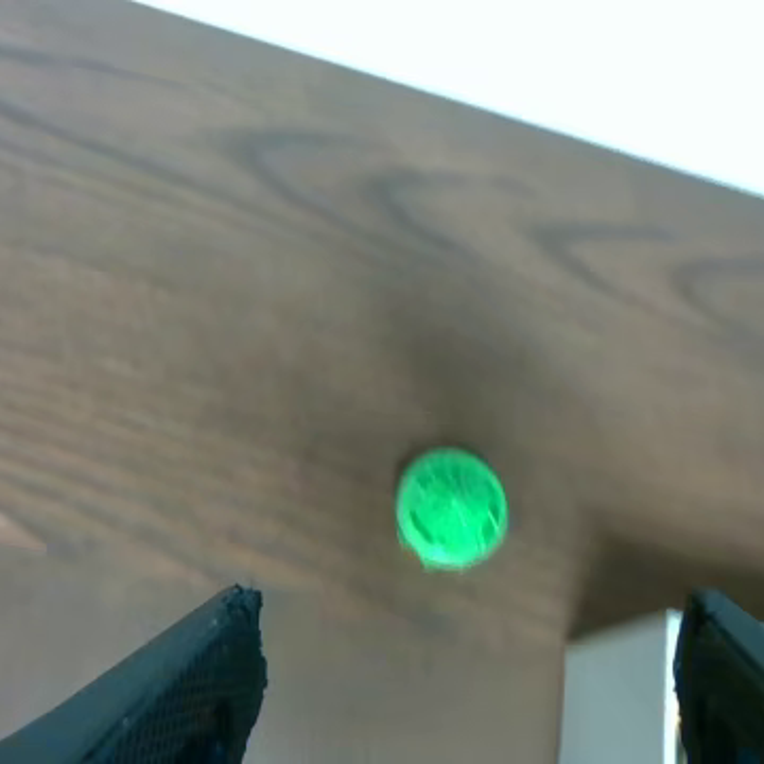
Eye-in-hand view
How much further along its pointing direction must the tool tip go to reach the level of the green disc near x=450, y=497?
About 0.193 m, forward only.
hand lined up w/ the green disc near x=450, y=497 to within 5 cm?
No.
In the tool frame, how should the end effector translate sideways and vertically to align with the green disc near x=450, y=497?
The gripper should go 0.005 m left and 0.116 m down.
